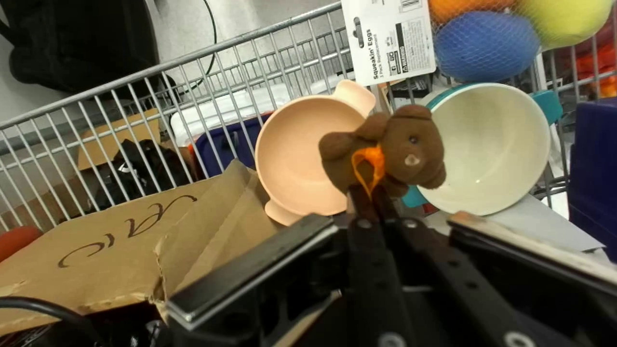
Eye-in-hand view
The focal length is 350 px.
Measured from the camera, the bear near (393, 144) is 15.8 cm away.
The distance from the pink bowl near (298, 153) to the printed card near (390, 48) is 14.0 cm.
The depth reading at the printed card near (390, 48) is 33.5 cm.
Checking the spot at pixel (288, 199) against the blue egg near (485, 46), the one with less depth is the blue egg near (485, 46).
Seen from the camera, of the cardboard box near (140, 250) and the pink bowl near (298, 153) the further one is the pink bowl.
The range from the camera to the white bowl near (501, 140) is 37.1 cm.
